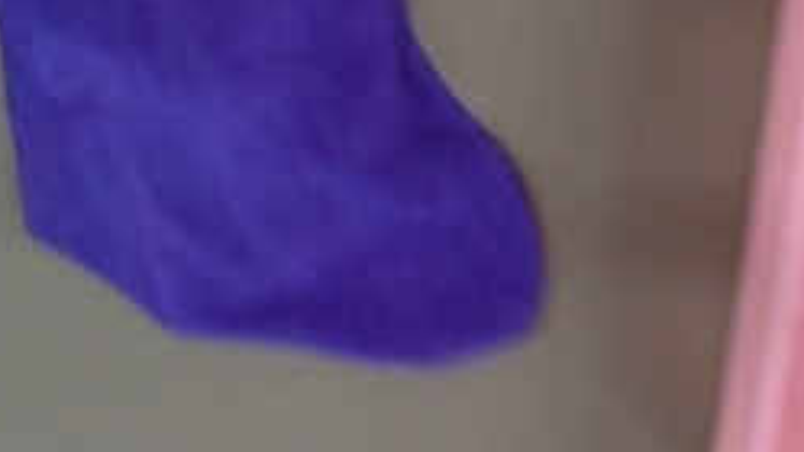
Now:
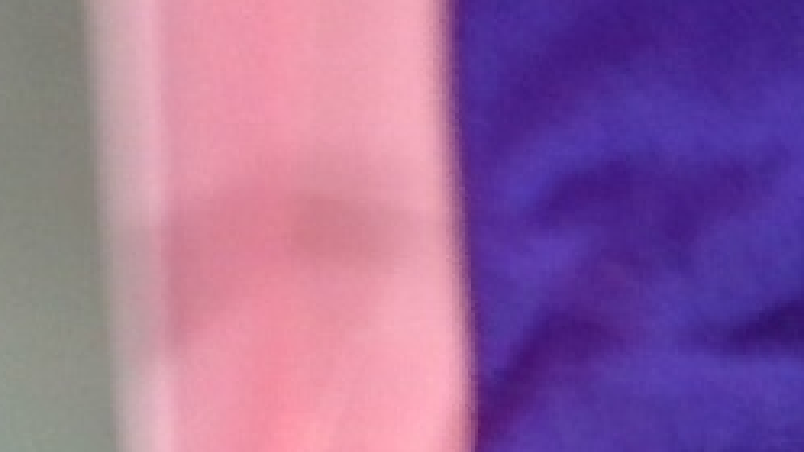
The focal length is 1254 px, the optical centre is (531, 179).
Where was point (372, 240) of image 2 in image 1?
[793, 343]
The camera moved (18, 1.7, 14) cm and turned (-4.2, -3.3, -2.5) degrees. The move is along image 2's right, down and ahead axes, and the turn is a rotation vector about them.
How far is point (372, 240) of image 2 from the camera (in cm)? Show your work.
Match in image 1: (793, 343)
Lens distortion: small
With the camera's turn undone = (793, 343) rotated by (4.2, 3.3, 2.5) degrees = (862, 265)
Parallax in x = 862 − 372 = 490 px
Pixels from centre = 862 − 531 = 331 px
Depth = (focal length × move right − pixels from centre × move ahead) / parallax = (1254 × 18 − 331 × 14) / 490 = (22572 − 4634) / 490 = 17938 / 490 = 36.6 cm
